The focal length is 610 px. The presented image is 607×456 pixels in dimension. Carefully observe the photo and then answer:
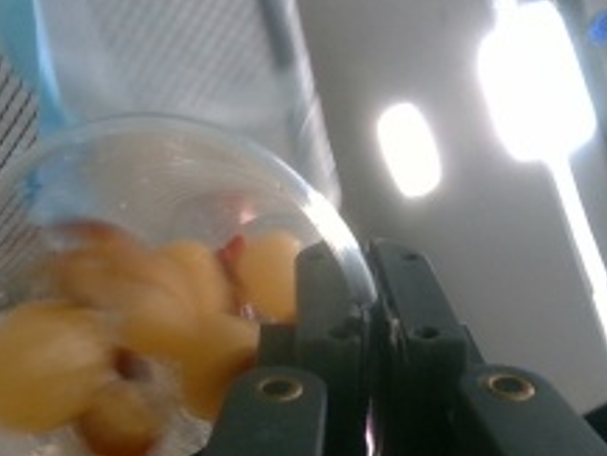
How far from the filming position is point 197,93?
0.541 ft

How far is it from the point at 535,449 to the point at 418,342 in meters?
0.020

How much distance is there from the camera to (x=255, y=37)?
0.542 feet

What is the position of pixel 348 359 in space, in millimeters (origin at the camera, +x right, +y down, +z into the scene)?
(6, 17, 79)

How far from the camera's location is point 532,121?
112.02 inches

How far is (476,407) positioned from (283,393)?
0.072ft

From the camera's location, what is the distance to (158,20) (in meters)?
0.154

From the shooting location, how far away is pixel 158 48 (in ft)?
0.515

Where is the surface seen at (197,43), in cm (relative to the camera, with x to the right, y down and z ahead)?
(-2.8, -4.8, 16.0)

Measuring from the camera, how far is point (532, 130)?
2865mm

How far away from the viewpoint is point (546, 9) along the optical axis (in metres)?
2.597

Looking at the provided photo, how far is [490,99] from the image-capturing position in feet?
9.704

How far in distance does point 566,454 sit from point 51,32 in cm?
13.4

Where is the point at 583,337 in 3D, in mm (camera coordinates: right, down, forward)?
(1420, 556, 3074)

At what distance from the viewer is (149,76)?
0.519ft
